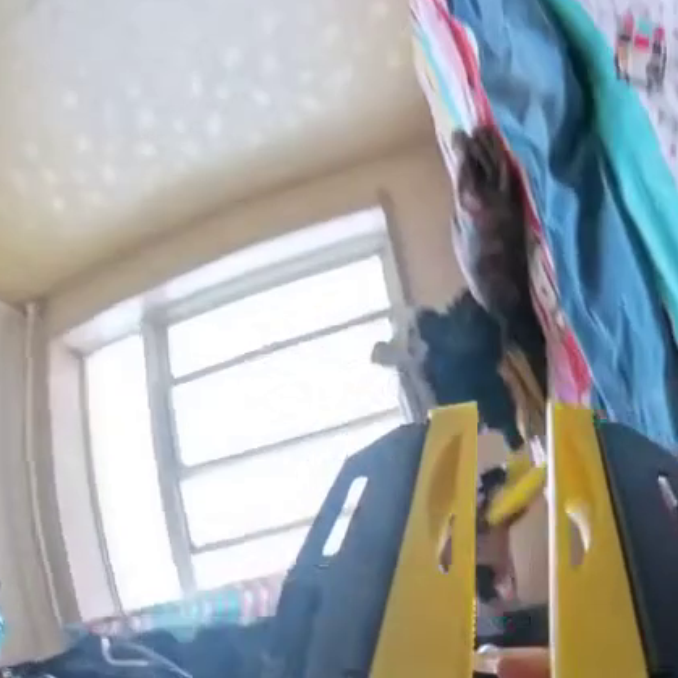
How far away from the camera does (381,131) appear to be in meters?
1.637

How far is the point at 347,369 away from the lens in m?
1.900

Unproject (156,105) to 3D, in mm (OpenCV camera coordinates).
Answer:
(-631, -743, 1395)

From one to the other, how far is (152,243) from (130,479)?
1.056m

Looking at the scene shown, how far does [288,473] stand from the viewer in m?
1.838

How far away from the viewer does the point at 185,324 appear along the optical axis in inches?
86.58

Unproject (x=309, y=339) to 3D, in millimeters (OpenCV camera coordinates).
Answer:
(-125, -2, 1981)

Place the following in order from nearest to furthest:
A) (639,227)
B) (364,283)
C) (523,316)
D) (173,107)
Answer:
(639,227), (523,316), (173,107), (364,283)

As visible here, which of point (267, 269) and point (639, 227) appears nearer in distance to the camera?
point (639, 227)

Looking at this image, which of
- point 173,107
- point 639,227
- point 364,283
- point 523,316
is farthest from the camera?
point 364,283

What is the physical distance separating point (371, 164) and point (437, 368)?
1.272 meters

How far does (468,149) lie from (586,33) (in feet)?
1.232

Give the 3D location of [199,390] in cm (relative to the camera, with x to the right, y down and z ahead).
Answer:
(-63.3, 21.0, 206.8)

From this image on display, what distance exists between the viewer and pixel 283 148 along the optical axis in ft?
5.509

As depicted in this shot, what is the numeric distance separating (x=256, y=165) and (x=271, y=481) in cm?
122.4

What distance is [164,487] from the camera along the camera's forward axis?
1.954 meters

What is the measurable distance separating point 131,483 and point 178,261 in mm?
1039

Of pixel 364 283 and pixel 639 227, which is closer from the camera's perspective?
pixel 639 227

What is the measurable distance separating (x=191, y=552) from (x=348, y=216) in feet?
5.150

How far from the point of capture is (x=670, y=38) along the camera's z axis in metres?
0.177

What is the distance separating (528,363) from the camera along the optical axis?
0.737m

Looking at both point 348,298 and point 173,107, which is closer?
point 173,107

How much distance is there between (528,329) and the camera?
0.747 metres
